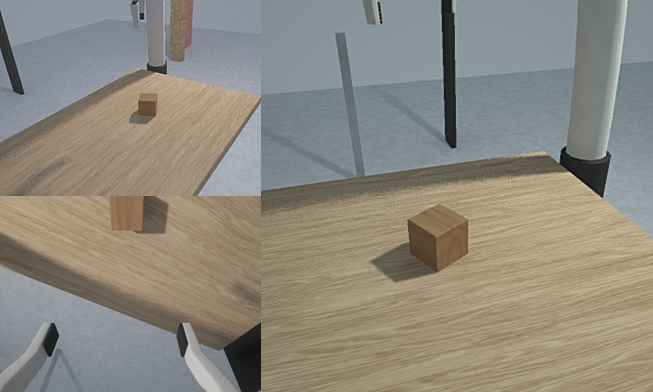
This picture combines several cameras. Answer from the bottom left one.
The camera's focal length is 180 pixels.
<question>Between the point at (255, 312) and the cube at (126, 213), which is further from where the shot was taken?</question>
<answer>the point at (255, 312)</answer>
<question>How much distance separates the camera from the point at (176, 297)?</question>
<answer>~0.468 metres</answer>
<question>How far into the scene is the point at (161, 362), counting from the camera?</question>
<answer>~2.267 metres</answer>
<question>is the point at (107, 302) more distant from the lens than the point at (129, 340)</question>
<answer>no</answer>
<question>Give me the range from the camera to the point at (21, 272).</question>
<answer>~0.438 metres</answer>
